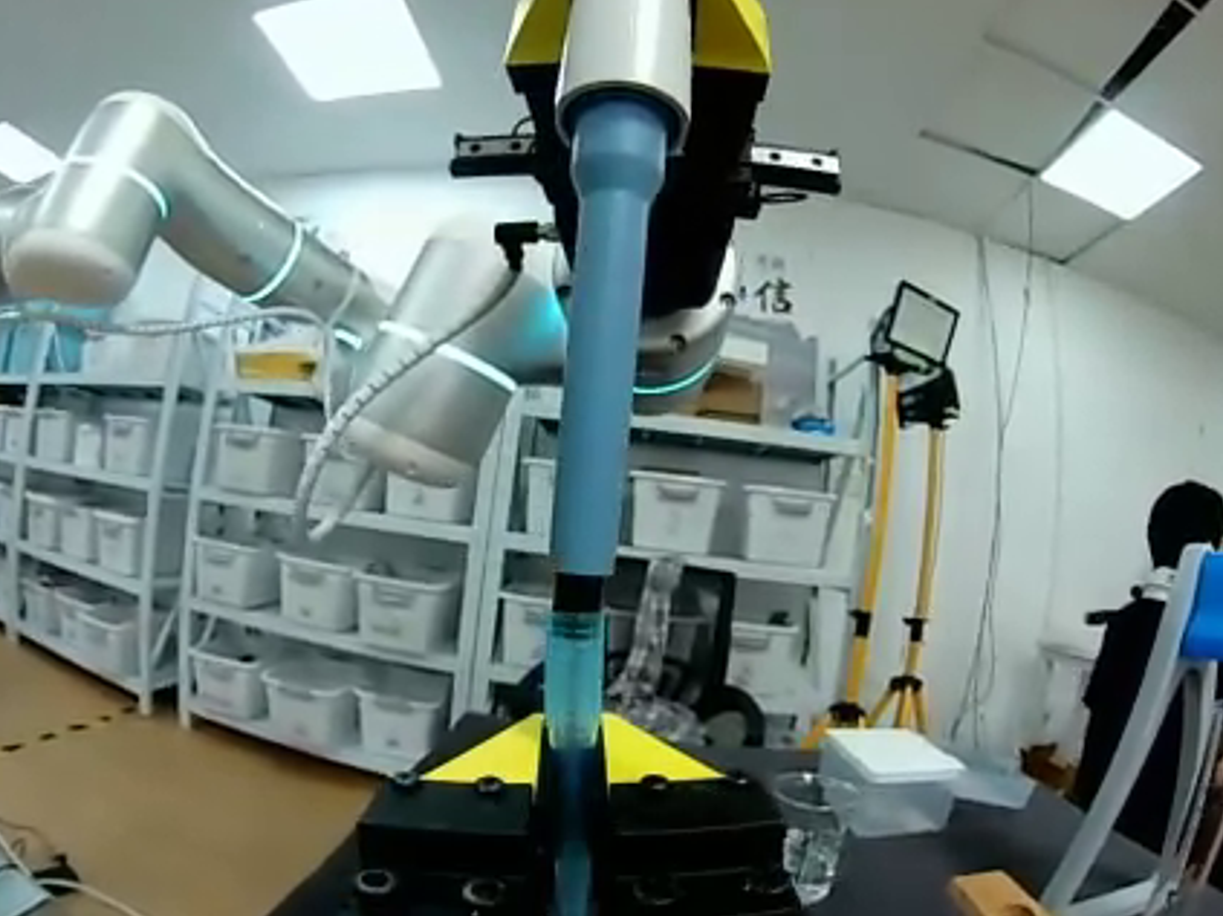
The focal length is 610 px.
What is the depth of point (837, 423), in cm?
226.9
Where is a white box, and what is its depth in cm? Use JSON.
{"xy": [784, 518], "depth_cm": 178.5}
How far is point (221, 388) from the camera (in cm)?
203.6
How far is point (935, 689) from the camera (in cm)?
214.3
